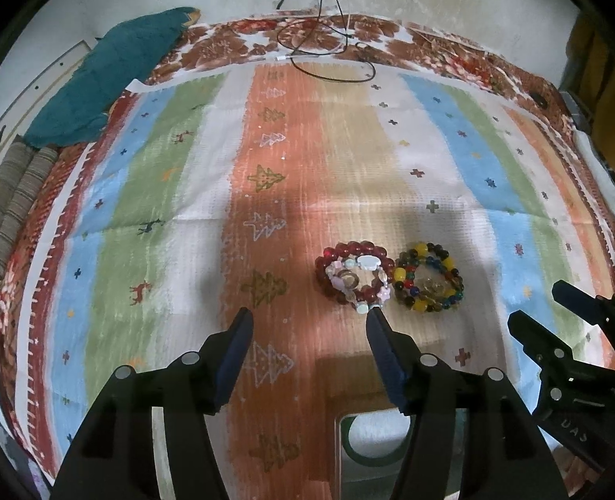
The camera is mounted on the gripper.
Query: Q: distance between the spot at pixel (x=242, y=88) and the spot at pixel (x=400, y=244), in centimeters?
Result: 38.0
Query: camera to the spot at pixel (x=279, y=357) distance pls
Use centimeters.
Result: 18.7
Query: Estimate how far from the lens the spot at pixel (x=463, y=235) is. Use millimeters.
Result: 243
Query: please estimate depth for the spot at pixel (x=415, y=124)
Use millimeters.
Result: 330
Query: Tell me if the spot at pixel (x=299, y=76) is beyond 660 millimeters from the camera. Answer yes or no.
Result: no
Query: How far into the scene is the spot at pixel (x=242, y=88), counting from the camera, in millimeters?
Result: 361
